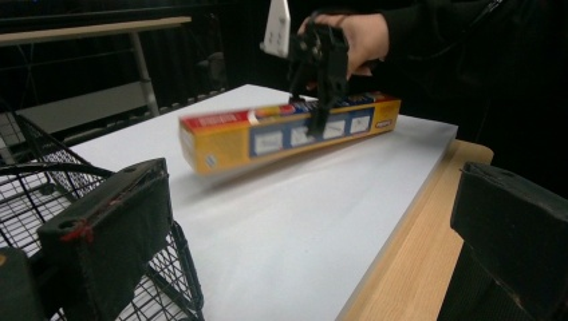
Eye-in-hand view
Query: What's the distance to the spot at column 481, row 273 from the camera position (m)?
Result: About 0.250 m.
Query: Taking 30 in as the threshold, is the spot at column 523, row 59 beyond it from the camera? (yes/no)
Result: No.
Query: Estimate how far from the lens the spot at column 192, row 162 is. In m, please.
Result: About 0.321 m.
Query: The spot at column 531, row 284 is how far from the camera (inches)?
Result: About 2.6 in.
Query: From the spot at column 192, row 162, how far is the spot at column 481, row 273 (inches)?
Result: About 11.7 in.
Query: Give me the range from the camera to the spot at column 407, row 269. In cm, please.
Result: About 26.7 cm.
